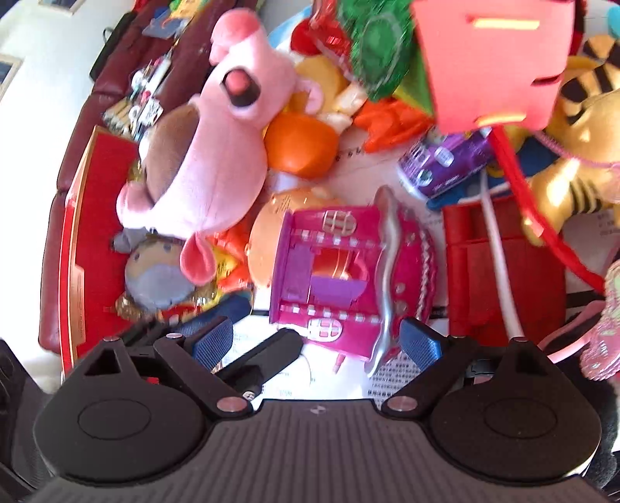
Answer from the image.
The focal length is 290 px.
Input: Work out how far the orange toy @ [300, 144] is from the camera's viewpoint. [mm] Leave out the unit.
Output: 229
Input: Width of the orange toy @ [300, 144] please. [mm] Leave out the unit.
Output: 65
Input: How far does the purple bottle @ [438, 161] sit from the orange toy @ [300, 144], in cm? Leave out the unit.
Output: 12.0
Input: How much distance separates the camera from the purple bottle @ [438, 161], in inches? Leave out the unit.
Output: 6.0
